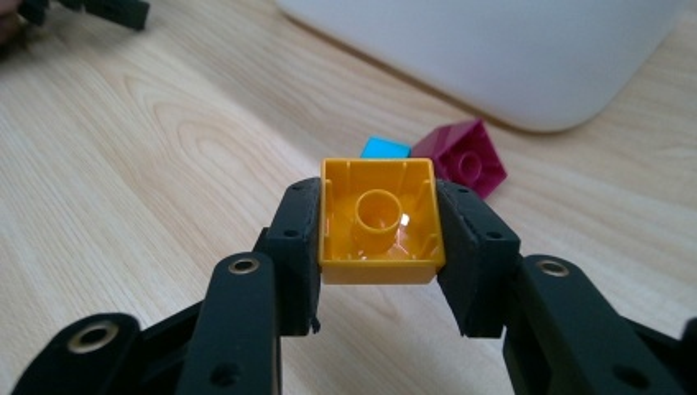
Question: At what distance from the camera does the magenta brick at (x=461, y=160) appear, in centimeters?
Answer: 15.5

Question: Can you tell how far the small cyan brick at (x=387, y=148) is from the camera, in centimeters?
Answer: 15.4

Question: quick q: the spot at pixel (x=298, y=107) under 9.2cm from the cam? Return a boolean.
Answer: false

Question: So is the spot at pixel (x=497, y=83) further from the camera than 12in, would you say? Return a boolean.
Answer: false

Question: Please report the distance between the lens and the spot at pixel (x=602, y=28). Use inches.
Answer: 5.1

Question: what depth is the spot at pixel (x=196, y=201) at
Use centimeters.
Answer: 18.7

